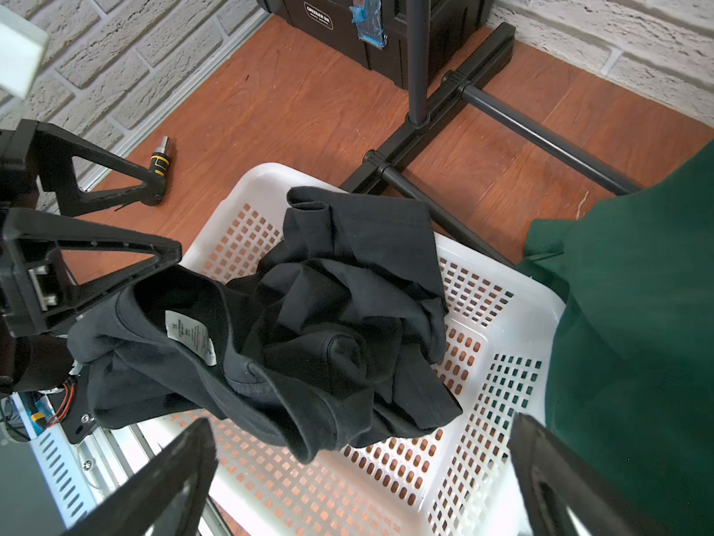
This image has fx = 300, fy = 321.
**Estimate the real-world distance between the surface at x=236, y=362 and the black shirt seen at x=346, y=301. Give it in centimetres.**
about 12.4 centimetres

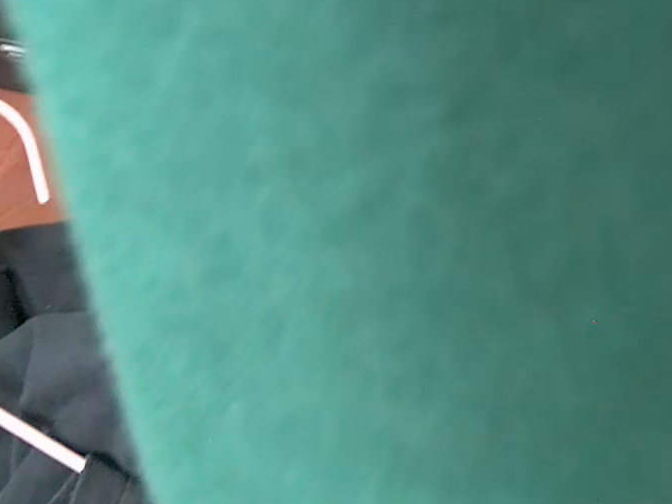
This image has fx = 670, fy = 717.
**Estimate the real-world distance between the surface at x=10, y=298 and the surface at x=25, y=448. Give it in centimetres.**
about 7.8 centimetres

